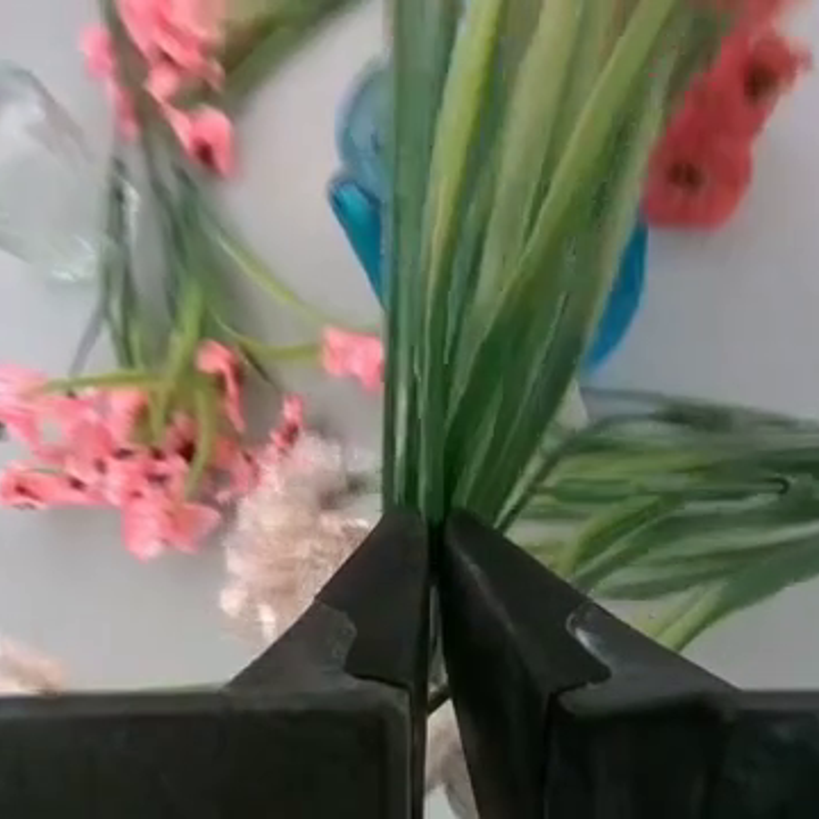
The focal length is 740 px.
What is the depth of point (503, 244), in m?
0.103
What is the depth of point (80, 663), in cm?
29.5
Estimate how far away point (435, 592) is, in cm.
9.1
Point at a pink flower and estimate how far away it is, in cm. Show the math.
Pixel: (203, 126)
Opposite edges: (198, 108), (203, 167)
Apparent size = √((203 − 198)² + (167 − 108)²) = 59 px
Actual size ≈ 2.7 cm
Depth = focal length × actual size ÷ apparent size = 740 × 2.7 ÷ 59 = 33.9 cm
